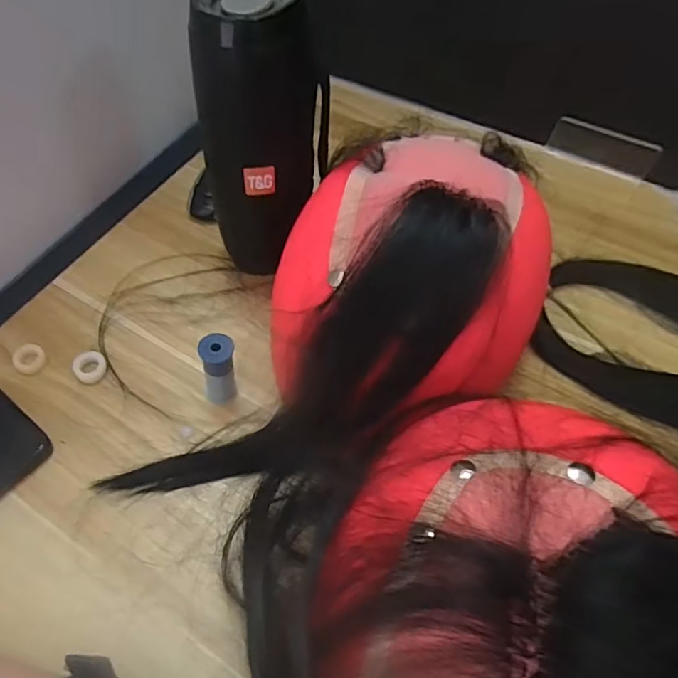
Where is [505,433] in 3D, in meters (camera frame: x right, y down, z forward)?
(0.066, 0.041, 0.235)

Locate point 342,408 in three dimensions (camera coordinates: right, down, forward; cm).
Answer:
(0.0, 4.0, 29.4)

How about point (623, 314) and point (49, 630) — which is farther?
point (623, 314)

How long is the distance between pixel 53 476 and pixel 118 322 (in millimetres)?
127

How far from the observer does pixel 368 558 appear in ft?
0.70

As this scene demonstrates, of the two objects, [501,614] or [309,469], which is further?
[309,469]

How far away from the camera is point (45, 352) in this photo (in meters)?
0.36

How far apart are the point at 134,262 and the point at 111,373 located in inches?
4.07

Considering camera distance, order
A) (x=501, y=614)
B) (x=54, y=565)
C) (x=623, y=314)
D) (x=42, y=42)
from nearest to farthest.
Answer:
(x=501, y=614) < (x=54, y=565) < (x=42, y=42) < (x=623, y=314)

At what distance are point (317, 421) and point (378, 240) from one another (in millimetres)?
97

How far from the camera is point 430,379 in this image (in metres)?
0.30

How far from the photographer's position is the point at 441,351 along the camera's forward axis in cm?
29.7

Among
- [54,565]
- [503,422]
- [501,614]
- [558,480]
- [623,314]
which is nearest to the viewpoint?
[501,614]

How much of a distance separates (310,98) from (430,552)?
0.27 meters

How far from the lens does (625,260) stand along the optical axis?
0.48 metres

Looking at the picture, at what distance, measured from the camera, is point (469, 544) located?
0.657 feet

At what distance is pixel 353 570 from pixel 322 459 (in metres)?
0.08

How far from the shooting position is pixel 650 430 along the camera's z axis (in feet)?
1.25

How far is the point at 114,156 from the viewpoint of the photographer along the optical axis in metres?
0.47

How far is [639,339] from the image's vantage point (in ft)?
1.40

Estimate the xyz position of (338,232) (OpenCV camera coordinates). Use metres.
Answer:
(-0.004, -0.053, 0.302)

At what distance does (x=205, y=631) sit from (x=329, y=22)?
56.9cm
